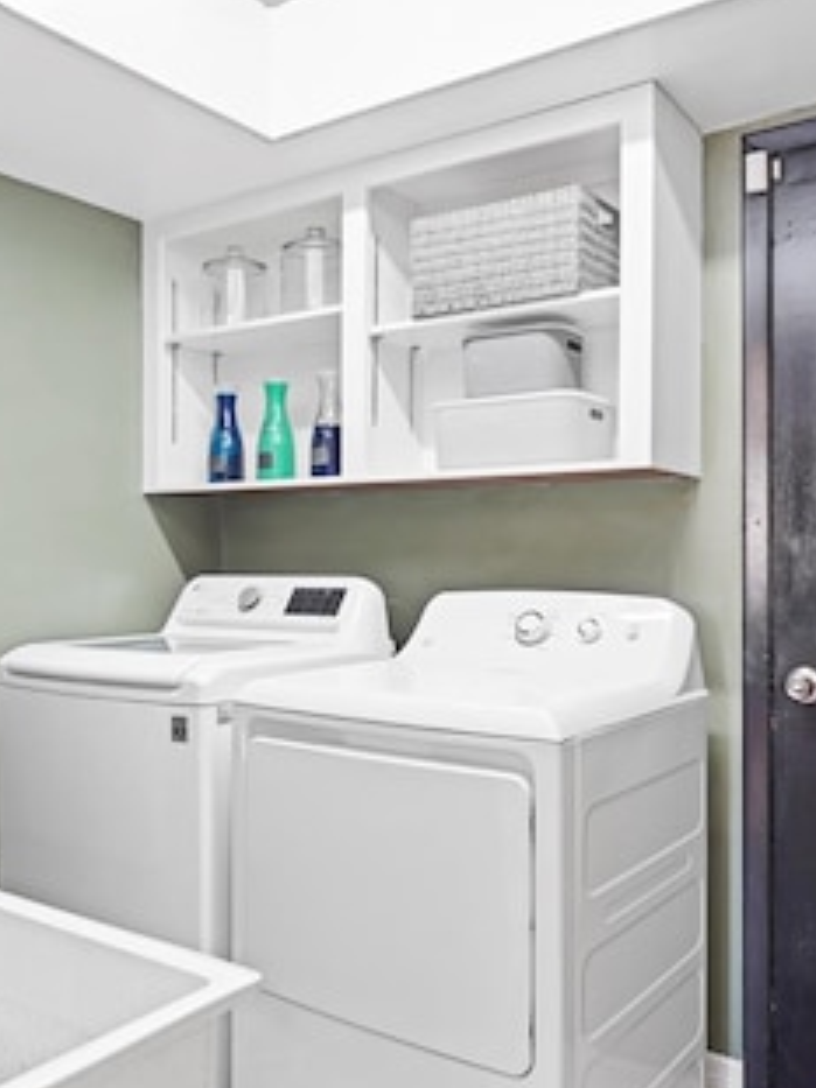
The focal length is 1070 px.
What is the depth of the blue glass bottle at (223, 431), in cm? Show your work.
Edges: (225, 390), (225, 483)
True span ≈ 25.5 cm
Span in the image = 483 − 390 = 93 px
Depth = focal length × true span / span in the image = 1070 × 25.5 / 93 = 293.4 cm
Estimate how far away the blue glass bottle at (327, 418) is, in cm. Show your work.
Edges: (326, 371), (325, 478)
True span ≈ 27.5 cm
Span in the image = √((326 − 325)² + (478 − 371)²) = 107 px
Depth = focal length × true span / span in the image = 1070 × 27.5 / 107 = 275.0 cm
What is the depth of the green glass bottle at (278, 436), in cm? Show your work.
Edges: (276, 379), (275, 481)
True span ≈ 27.3 cm
Span in the image = √((276 − 275)² + (481 − 379)²) = 102 px
Depth = focal length × true span / span in the image = 1070 × 27.3 / 102 = 286.4 cm
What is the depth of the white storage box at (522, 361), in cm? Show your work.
Edges: (462, 364), (583, 356)
True span ≈ 26.8 cm
Span in the image = √((583 − 462)² + (364 − 356)²) = 121 px
Depth = focal length × true span / span in the image = 1070 × 26.8 / 121 = 237.0 cm
